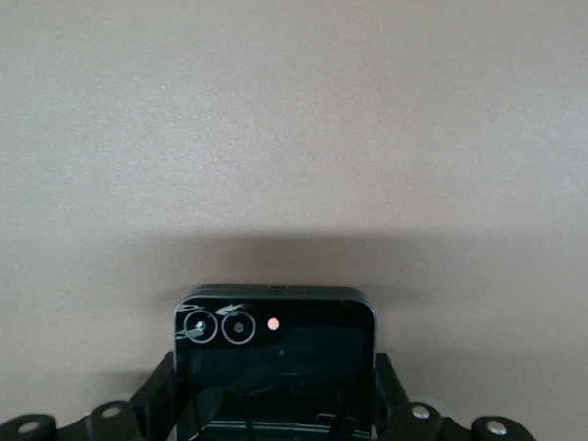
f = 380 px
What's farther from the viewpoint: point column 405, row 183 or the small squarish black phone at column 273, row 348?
point column 405, row 183
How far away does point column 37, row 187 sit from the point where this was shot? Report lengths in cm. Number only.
15
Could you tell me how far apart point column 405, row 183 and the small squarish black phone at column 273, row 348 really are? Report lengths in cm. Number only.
8
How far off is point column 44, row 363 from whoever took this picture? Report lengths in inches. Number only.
6
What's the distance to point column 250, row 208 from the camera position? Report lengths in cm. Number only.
15
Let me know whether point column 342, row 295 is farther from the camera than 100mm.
yes
